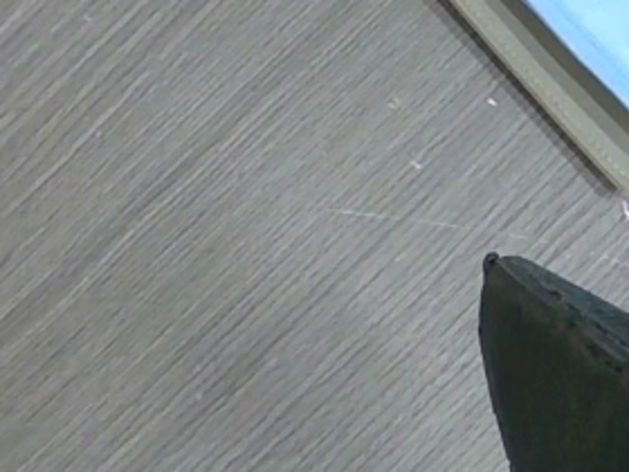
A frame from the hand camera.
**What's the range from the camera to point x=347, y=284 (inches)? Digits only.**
13.3

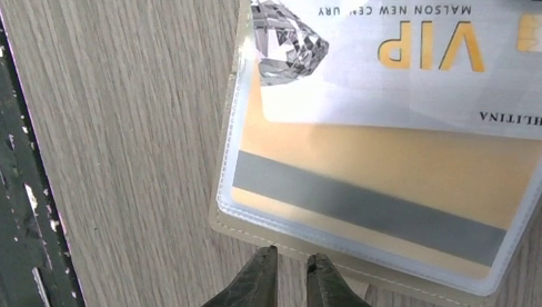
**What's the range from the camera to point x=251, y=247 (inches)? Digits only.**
7.1

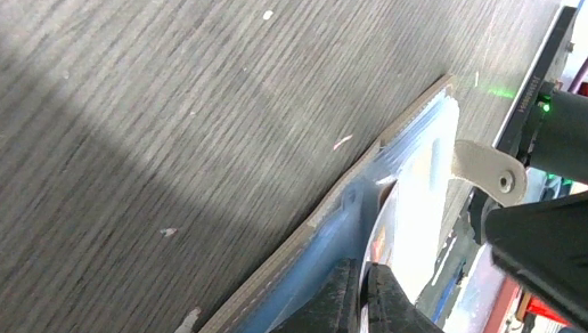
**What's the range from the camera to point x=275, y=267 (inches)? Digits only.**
5.0

